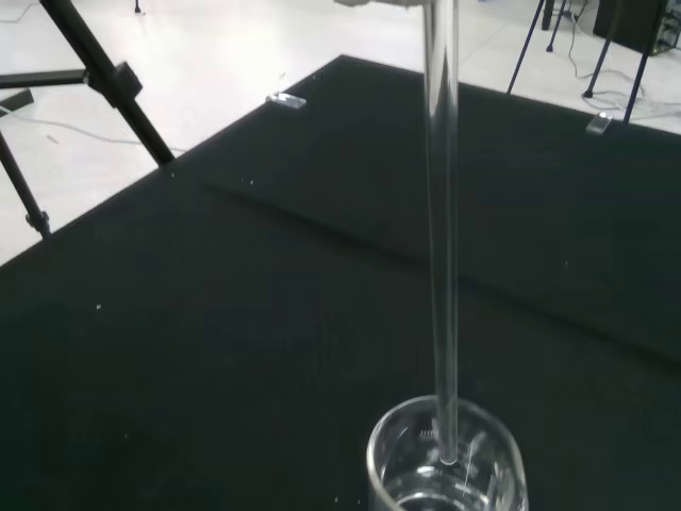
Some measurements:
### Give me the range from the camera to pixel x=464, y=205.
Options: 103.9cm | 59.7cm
59.7cm

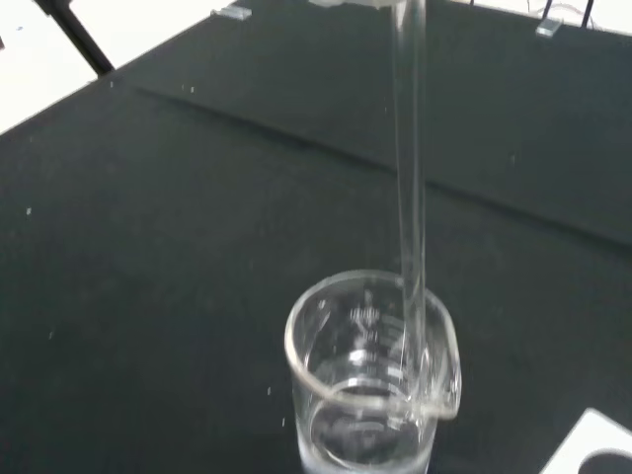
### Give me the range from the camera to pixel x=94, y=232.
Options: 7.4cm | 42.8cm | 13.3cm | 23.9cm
42.8cm

